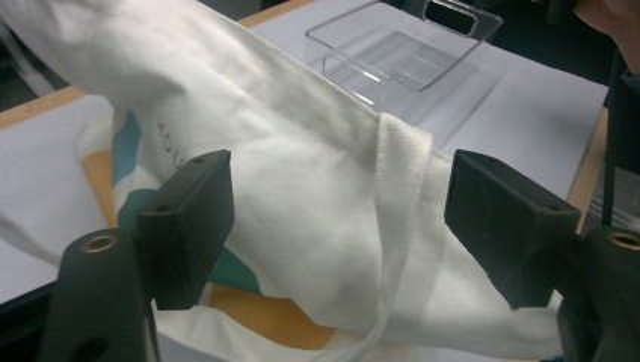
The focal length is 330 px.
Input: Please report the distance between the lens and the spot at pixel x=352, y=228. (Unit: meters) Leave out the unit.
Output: 0.166
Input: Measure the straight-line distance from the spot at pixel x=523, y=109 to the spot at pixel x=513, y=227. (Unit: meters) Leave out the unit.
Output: 0.466
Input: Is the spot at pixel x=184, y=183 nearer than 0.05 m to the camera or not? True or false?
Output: false
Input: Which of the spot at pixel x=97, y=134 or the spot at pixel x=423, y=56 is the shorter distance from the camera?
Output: spot at pixel x=97, y=134
